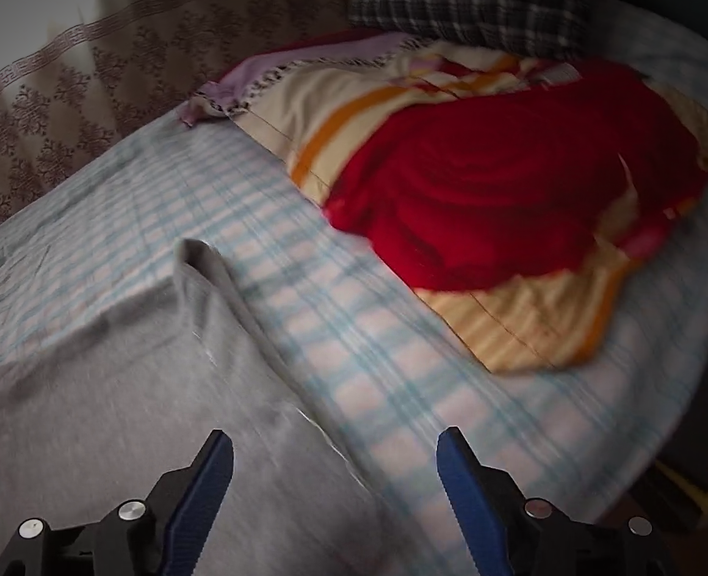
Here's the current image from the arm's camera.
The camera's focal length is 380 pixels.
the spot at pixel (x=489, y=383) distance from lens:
15.8 cm.
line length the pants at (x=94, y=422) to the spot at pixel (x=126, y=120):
85.1 cm.
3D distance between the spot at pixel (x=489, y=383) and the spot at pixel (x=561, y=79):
30.9 cm.
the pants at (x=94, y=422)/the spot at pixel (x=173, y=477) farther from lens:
The pants at (x=94, y=422).
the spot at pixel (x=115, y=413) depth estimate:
19.7 cm.
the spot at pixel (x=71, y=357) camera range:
23.4 cm.
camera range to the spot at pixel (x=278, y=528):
12.5 cm.
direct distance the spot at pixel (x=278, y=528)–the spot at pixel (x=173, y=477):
7.0 cm.
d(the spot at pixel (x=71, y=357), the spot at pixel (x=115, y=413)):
8.3 cm.
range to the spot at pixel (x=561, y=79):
28.2 cm.
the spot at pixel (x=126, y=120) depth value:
74.7 cm.
